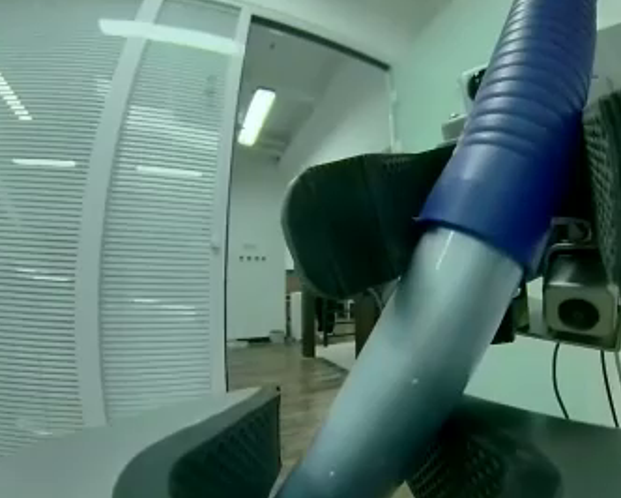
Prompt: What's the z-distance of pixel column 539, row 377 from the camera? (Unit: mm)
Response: 782 millimetres

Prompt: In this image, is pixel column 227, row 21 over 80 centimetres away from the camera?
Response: Yes

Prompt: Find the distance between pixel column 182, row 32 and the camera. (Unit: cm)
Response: 107.0 centimetres

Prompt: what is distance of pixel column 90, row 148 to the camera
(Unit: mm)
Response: 903 millimetres

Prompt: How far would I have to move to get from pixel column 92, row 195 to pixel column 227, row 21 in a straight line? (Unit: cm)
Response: 105.0 centimetres

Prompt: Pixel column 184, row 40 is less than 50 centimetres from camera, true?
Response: No

